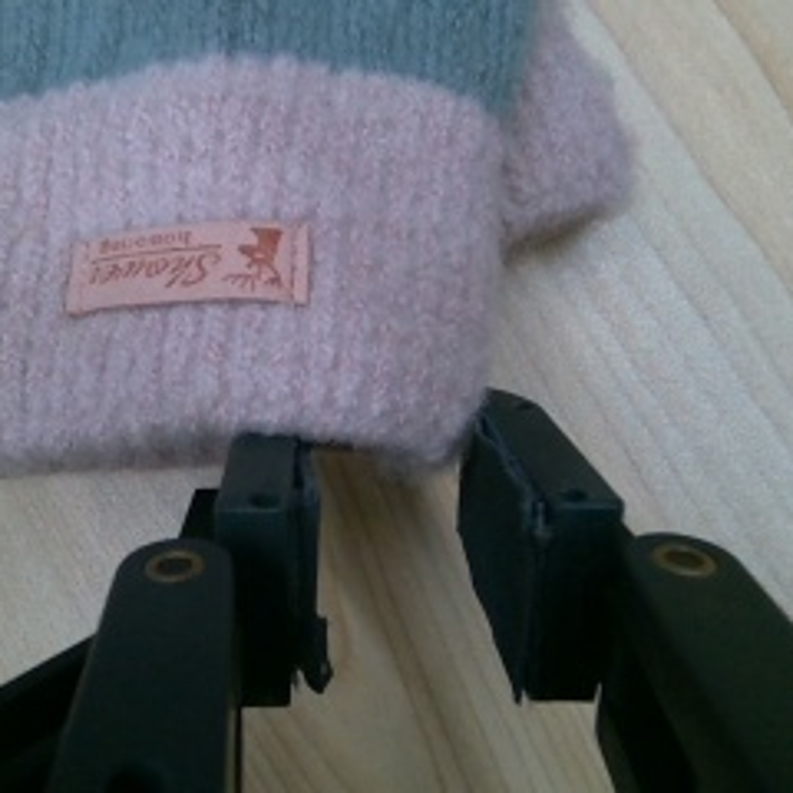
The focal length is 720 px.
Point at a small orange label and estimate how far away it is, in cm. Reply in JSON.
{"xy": [189, 265], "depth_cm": 10.3}
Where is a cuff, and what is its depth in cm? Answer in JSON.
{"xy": [199, 332], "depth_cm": 10.3}
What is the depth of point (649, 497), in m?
0.123
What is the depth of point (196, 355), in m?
0.103
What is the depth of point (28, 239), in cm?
10.8
